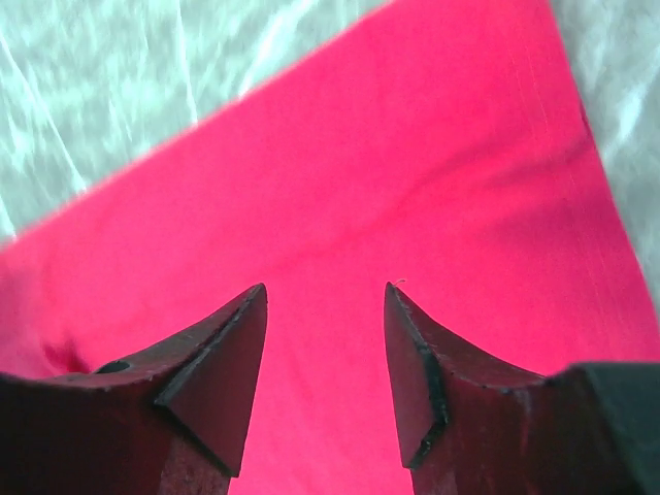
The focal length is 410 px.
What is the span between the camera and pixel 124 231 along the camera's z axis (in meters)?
0.316

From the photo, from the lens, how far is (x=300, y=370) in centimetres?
27.5

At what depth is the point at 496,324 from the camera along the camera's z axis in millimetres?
221

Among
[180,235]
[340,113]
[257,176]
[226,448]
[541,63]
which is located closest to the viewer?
[226,448]

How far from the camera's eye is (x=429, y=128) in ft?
0.712

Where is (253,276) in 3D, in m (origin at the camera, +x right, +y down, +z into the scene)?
(-0.058, 0.022, 0.277)

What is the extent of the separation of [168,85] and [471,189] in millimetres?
215

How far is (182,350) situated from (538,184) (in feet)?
0.606

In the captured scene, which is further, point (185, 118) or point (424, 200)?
point (185, 118)

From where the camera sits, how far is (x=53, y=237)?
35.0 cm

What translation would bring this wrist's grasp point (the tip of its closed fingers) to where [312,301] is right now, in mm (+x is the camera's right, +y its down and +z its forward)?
(-11, 18, 114)

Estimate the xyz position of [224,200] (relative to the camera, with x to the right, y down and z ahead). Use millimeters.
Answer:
(-77, -30, 275)

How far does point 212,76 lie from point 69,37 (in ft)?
0.455

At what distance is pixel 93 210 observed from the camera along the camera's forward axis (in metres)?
0.327

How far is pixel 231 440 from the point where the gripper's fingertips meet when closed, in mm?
60

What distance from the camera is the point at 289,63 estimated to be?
9.57 inches

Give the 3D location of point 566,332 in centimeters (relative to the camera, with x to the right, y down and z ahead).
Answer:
(11.9, 4.5, 20.9)

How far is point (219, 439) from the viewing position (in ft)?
0.303

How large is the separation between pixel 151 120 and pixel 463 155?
21.9 cm

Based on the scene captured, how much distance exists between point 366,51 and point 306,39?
0.127ft

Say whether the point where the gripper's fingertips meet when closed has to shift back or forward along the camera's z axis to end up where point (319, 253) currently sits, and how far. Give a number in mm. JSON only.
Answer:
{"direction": "forward", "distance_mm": 106}

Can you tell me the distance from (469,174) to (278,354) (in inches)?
6.74

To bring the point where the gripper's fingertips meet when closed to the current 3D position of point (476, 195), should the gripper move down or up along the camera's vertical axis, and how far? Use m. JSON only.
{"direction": "up", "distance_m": 0.045}

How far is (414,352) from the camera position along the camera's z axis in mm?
88

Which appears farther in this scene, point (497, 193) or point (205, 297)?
point (205, 297)

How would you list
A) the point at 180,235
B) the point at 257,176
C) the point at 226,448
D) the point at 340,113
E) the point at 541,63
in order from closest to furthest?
the point at 226,448
the point at 541,63
the point at 340,113
the point at 257,176
the point at 180,235

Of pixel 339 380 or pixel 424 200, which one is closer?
pixel 424 200
